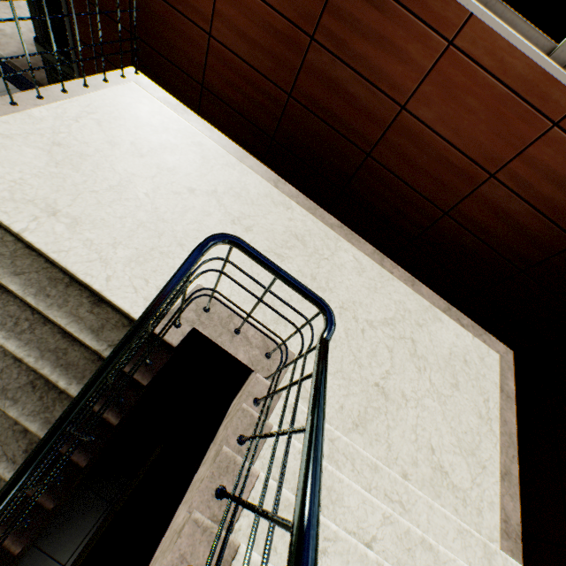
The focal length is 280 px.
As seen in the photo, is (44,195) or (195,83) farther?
(195,83)

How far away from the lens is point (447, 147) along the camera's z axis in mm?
2543

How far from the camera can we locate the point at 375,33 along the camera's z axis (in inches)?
89.4

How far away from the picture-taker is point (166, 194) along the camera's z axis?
276 cm

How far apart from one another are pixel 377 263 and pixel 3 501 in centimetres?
348

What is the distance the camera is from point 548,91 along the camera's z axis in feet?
6.70

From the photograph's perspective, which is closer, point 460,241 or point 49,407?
point 49,407

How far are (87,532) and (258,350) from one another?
2464mm

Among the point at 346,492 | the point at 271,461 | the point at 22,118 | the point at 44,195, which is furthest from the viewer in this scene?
the point at 22,118

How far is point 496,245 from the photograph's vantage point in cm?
290

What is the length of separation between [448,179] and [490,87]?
2.45 feet

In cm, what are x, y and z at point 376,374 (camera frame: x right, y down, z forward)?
(88, 86, 267)

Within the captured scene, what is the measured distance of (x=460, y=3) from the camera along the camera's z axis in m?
1.90

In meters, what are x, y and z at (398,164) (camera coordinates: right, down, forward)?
(1.15, -1.19, 2.83)

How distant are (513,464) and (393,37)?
4.00 m

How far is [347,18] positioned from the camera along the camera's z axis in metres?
2.29

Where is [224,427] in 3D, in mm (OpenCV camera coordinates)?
(-375, 923, 1807)

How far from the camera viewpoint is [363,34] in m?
2.31

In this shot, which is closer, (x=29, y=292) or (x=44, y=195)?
(x=29, y=292)

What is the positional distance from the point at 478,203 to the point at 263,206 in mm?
2156

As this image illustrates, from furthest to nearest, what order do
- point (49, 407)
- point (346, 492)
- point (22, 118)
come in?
point (22, 118), point (49, 407), point (346, 492)

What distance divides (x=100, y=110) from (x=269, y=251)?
230 cm

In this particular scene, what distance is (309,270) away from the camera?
9.82 ft
